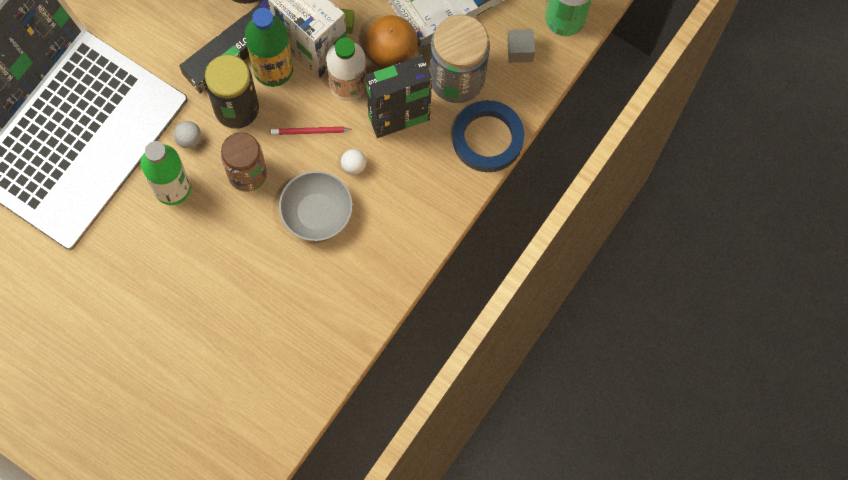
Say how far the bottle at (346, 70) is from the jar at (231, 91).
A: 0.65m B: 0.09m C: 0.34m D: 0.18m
D
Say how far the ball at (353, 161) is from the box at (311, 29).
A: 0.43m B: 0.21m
B
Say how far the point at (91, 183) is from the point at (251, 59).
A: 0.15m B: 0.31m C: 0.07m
B
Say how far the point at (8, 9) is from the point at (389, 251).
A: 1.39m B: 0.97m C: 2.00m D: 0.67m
D
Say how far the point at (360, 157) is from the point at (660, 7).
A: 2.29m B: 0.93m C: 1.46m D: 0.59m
B
